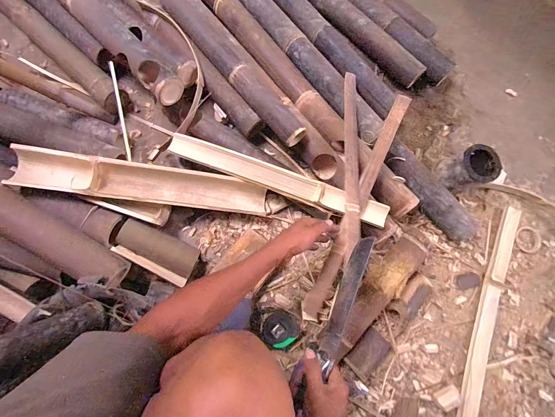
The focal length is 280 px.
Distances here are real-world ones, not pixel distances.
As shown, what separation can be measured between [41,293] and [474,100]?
134.9 centimetres

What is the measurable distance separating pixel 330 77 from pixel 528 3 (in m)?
0.868

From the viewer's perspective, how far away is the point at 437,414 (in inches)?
26.59

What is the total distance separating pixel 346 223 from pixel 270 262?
0.233 meters

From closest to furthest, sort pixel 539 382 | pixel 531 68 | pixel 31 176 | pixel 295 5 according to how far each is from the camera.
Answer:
pixel 31 176 → pixel 539 382 → pixel 295 5 → pixel 531 68

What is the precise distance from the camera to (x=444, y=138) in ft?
2.834

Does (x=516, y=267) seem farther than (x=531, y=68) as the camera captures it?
No

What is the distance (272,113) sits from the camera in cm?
66.9

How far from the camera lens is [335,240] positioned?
65.5 centimetres

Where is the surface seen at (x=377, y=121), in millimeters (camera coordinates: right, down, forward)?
(268, -235, 760)

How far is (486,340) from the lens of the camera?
0.722 meters

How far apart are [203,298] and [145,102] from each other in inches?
24.95

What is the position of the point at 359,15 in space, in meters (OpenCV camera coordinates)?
(0.251, -0.592, 0.856)

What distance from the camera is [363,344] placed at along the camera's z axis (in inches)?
25.83

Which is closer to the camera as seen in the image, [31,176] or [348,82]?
[31,176]

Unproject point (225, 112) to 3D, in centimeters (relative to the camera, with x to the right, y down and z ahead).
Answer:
(-14.4, -26.5, 75.9)

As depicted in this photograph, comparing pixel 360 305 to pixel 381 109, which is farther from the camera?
pixel 381 109

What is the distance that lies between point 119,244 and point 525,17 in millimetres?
1493

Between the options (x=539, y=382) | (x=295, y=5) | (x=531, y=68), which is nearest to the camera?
(x=539, y=382)

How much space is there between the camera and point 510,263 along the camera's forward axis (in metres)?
0.776

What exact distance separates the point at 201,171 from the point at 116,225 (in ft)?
0.764

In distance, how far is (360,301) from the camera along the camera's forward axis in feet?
2.135

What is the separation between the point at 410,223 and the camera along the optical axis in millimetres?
781
